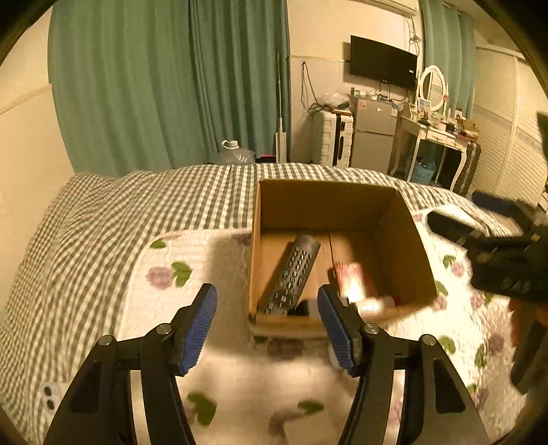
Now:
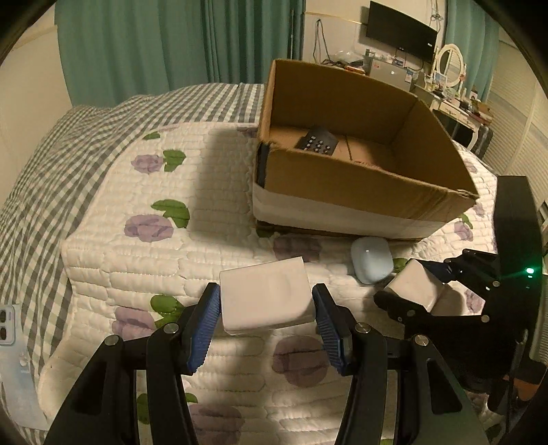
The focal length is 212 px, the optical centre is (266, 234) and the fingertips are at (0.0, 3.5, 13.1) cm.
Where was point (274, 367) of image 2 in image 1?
[270, 431]
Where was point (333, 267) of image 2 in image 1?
[312, 360]
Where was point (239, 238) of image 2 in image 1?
[241, 346]
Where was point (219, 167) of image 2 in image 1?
[221, 281]
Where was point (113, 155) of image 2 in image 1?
[128, 265]
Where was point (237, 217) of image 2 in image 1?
[239, 328]
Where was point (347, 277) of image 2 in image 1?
[322, 367]
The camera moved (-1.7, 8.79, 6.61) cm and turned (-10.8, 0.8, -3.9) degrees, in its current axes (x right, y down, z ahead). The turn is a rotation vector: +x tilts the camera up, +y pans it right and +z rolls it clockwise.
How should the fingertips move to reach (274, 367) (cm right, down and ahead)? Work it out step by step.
Match in image 1: (270, 431)
Lens distortion: too large to triangulate
Depth ≈ 13.3 cm
Right of the camera ≈ 0.6 cm
Down from the camera ≈ 9.8 cm
Offset = (right, down, depth) - fingertips = (0.6, 9.8, 13.3) - (0.0, 3.5, 13.1) = (0.6, 6.3, 0.2) cm
Between the fingers? no
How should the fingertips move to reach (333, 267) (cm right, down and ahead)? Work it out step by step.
Match in image 1: (312, 360)
Lens distortion: too large to triangulate
Depth ≈ 19.4 cm
Right of the camera ≈ 6.4 cm
Down from the camera ≈ 3.1 cm
Offset = (right, down, depth) - fingertips = (6.4, 3.1, 19.4) - (0.0, 3.5, 13.1) = (6.4, -0.4, 6.3) cm
Between the fingers? no
